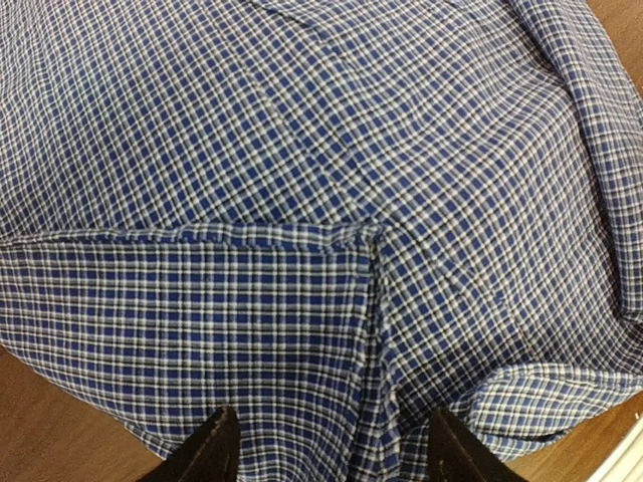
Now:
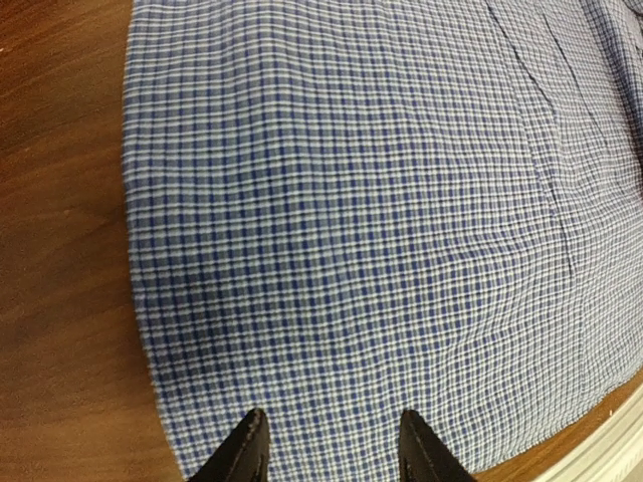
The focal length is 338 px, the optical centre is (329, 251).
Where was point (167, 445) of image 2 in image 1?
out of view
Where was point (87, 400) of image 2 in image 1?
out of view
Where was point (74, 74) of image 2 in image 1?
out of view
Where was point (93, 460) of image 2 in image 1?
out of view
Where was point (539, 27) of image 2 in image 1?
out of view
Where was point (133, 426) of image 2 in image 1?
out of view
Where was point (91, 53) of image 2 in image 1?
out of view
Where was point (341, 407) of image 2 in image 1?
out of view
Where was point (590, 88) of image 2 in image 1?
out of view
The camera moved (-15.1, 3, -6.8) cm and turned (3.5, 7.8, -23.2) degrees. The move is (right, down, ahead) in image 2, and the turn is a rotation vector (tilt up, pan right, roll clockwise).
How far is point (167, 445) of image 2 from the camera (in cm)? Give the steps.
Match in image 1: out of view, so can't triangulate
Depth: about 14.6 cm
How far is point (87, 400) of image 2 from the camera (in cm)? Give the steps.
Match in image 1: out of view, so can't triangulate
Depth: about 13.8 cm
